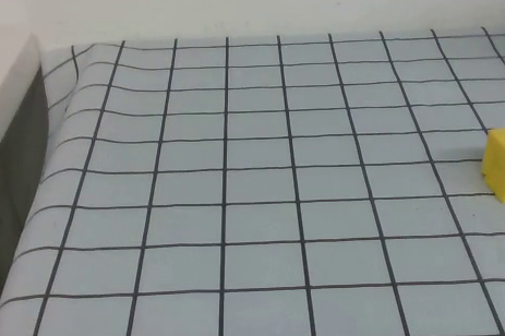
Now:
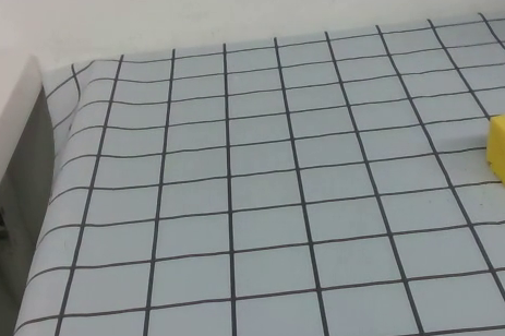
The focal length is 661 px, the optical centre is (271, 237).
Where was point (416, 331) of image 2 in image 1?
[402, 335]
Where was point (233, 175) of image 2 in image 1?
[229, 168]
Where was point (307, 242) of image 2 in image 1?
[298, 240]
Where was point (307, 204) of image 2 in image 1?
[301, 202]
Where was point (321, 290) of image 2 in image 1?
[310, 288]
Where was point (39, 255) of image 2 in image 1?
[27, 234]
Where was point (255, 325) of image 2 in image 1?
[243, 318]
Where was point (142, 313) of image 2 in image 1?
[129, 299]
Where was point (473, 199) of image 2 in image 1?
[466, 209]
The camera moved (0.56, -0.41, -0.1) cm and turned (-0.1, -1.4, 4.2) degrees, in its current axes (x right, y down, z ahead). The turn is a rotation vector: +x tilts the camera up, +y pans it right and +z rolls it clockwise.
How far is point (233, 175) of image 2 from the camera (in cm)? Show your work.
In image 1: (229, 168)
Lens distortion: small
Corrected for the turn = (229, 168) rotated by (0.1, 1.4, -4.2) degrees = (240, 170)
Shift in x = 240 - 233 = 7 px, too small to triangulate
Depth by eye ≈ 51.4 cm
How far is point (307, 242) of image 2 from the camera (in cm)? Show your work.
In image 1: (298, 240)
Lens distortion: small
Corrected for the turn = (298, 240) rotated by (0.1, 1.4, -4.2) degrees = (314, 236)
Shift in x = 314 - 307 = 7 px, too small to triangulate
Depth by eye ≈ 44.2 cm
